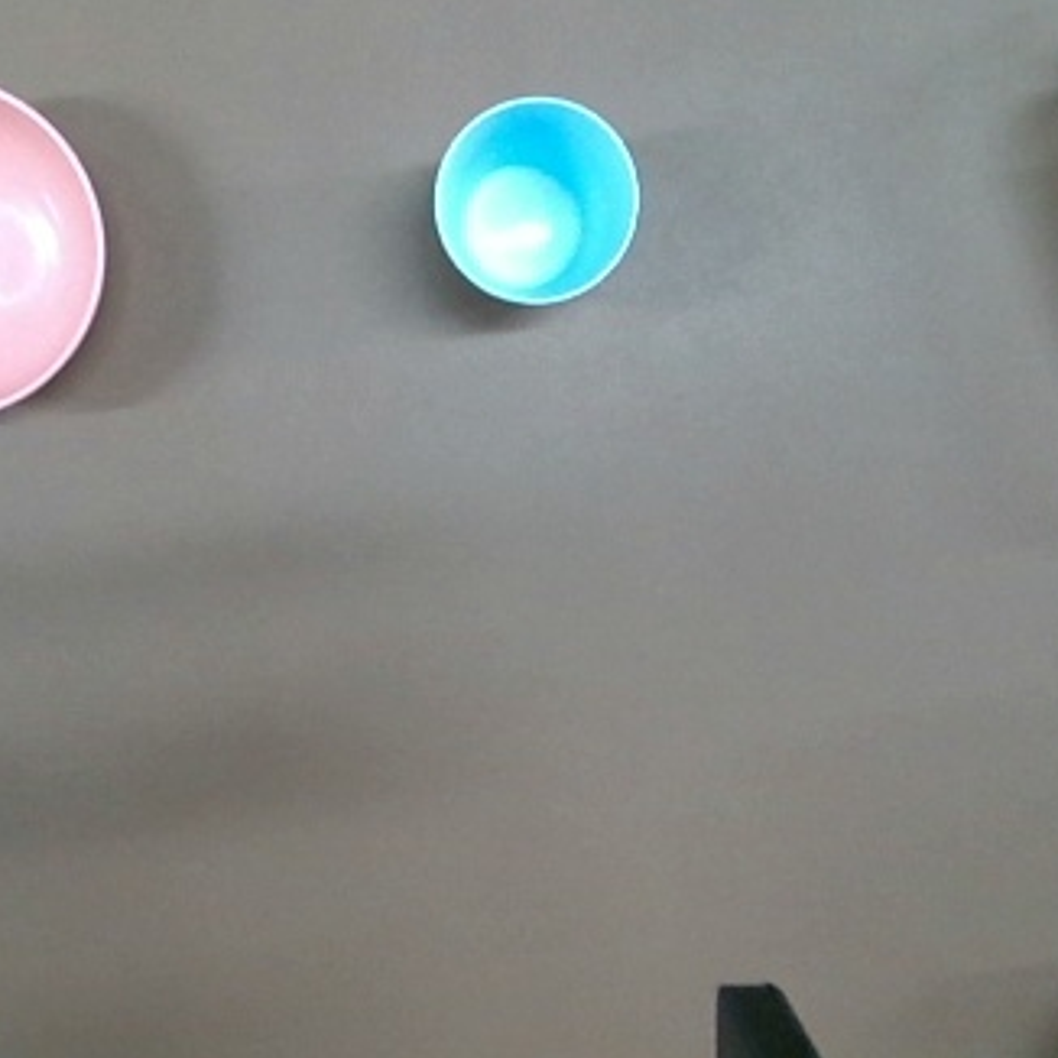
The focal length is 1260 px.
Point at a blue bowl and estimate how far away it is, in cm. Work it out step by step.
Position in the image: (533, 183)
Edges: (537, 98), (537, 303)
Apparent size = 303 - 98 = 205 px
True size ≈ 8.4 cm
Depth = focal length * true size / apparent size = 1260 * 8.4 / 205 = 51.6 cm
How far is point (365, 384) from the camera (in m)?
0.557
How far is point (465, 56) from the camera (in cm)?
54.0
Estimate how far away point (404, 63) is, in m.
0.540
